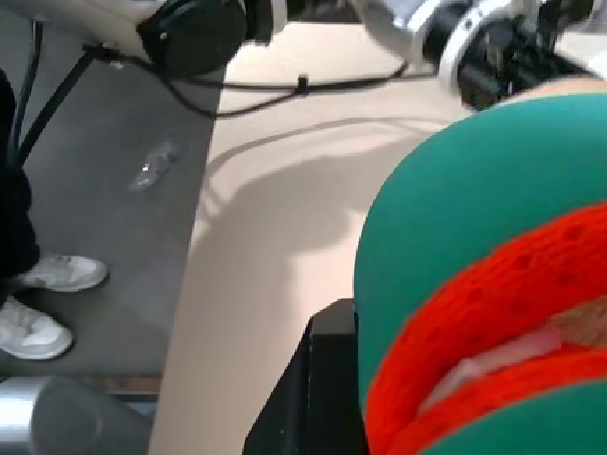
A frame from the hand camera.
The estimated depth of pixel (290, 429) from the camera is 0.061m.
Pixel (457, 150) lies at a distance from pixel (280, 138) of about 0.405m.
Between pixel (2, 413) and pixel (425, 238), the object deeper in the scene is pixel (2, 413).
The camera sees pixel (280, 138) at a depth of 0.464m.
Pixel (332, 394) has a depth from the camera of 0.063m.
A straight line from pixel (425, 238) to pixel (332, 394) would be 0.021m long.
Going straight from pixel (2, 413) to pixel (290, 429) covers 0.328m.
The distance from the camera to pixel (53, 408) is 0.330m.
